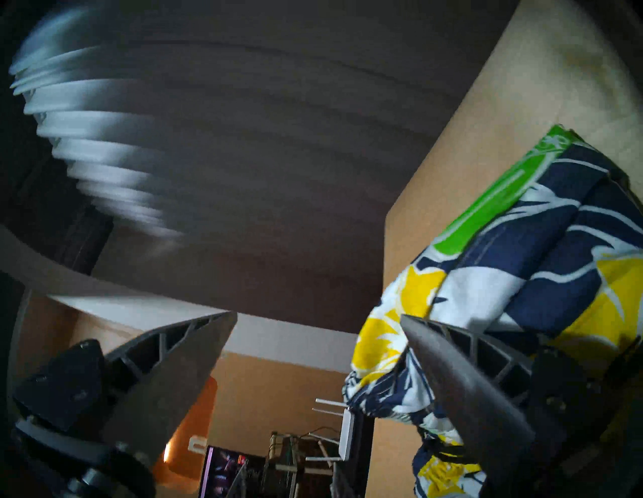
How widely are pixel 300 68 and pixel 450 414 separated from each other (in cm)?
94.1

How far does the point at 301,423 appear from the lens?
167.4 centimetres

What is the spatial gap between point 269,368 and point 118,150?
1.753 m

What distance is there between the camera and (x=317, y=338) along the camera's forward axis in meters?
1.296

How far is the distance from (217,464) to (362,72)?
6.885 ft

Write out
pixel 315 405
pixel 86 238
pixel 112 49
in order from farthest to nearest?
pixel 86 238
pixel 315 405
pixel 112 49

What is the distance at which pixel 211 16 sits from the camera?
617 millimetres

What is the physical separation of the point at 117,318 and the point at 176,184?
2.793ft

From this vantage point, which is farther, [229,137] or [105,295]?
[105,295]

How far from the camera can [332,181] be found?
1183 millimetres

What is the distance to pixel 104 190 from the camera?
1632 mm

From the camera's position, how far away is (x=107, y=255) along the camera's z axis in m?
2.167

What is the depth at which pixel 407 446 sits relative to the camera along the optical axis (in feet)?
0.888

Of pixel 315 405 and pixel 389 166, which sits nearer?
pixel 389 166

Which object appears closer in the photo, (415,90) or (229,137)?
(415,90)

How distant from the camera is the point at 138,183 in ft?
4.897

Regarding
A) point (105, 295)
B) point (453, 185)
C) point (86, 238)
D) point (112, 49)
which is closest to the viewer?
point (453, 185)

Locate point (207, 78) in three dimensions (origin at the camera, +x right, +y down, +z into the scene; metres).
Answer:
(-0.409, -0.625, 0.817)

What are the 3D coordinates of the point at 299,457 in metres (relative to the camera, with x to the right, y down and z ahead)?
(-0.093, 1.067, 1.098)

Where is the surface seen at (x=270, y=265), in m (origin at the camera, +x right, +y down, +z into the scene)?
(-0.439, 0.166, 2.264)

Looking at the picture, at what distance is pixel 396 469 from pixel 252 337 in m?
1.093

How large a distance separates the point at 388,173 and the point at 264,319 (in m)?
0.967

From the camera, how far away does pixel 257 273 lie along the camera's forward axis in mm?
2232
